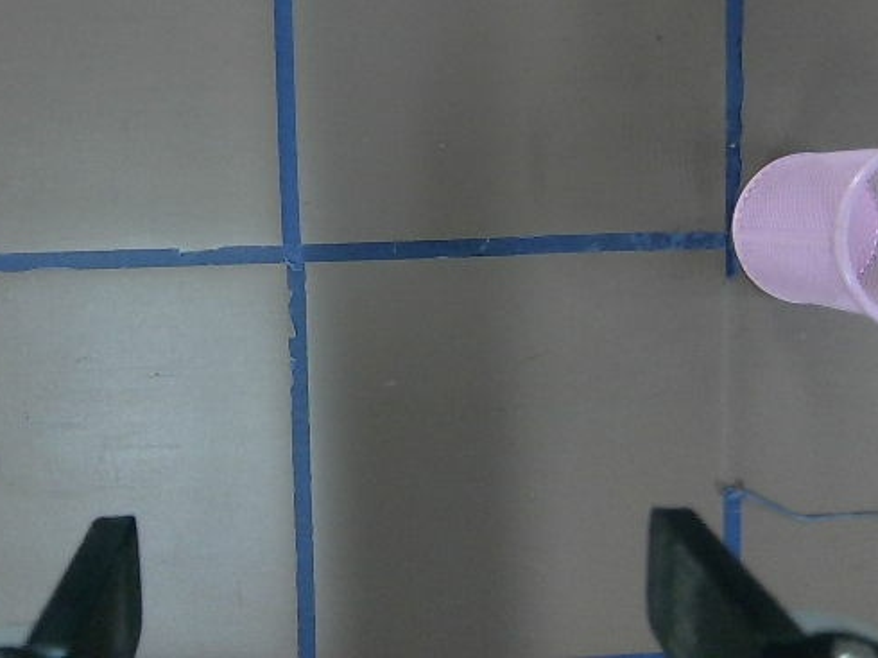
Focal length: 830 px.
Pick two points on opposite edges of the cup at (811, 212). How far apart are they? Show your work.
Real span ≈ 7.6 cm
Edges: (811, 153), (811, 303)
Span in the image = 303 - 153 = 150 px
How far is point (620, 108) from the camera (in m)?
0.453
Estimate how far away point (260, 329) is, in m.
0.459
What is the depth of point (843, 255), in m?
0.357
